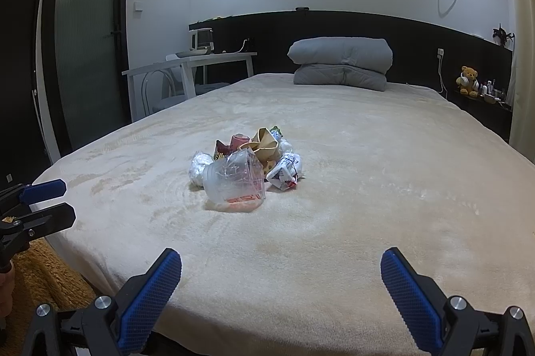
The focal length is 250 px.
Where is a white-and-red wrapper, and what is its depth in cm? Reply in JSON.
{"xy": [286, 171], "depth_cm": 35.9}
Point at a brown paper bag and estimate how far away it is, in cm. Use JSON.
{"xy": [264, 147], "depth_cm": 41.0}
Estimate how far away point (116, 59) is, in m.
1.291
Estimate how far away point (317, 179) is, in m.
0.406
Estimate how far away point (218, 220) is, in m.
0.323
